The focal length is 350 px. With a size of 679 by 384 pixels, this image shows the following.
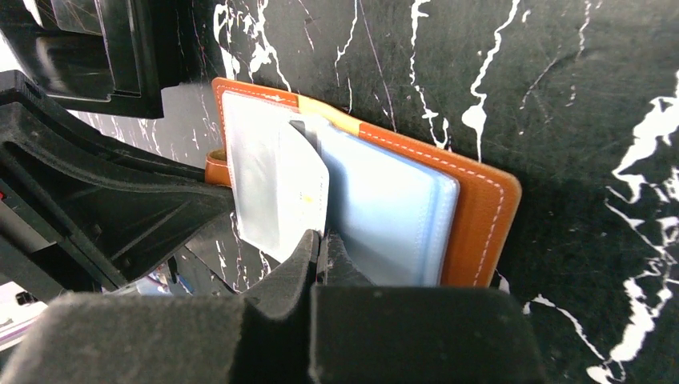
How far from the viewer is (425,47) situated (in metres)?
0.105

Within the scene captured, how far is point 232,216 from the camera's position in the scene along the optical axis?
0.252 meters

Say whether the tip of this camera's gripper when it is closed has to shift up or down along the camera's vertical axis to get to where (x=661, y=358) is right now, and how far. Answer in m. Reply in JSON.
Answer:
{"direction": "down", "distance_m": 0.023}

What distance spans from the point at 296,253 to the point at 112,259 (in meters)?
0.112

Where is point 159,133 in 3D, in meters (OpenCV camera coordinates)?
(-0.164, -0.057, 0.314)

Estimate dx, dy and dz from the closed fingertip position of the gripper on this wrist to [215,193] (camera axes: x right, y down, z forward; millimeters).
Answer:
(-61, -19, 44)

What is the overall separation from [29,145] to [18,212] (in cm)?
2.7

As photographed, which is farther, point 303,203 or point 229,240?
point 229,240

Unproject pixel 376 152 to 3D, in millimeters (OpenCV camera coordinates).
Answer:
(13, -15, 120)

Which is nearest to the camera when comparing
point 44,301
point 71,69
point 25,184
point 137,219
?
point 25,184

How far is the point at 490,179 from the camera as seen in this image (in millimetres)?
96

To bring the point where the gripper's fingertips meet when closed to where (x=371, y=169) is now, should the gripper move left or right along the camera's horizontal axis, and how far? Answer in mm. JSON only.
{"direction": "right", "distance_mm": 19}

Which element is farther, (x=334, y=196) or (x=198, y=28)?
(x=198, y=28)

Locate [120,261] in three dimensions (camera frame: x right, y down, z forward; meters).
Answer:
(-0.112, 0.033, 0.175)

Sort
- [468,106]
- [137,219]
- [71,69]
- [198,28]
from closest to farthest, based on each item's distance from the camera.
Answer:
[468,106] → [137,219] → [198,28] → [71,69]

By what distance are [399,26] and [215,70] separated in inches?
5.20

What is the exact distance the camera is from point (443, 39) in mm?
101

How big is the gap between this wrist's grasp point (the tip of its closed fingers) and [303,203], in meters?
0.020

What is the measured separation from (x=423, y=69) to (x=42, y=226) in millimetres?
154

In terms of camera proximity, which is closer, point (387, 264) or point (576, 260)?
point (576, 260)

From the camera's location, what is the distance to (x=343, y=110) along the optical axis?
13.9cm

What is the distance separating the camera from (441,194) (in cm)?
10.5

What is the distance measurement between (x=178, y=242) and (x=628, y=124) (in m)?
0.204

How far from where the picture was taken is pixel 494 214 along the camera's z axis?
0.323 feet

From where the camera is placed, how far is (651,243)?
80mm

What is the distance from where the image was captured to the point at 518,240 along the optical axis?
0.103 m

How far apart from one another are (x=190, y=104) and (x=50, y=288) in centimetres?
14.3
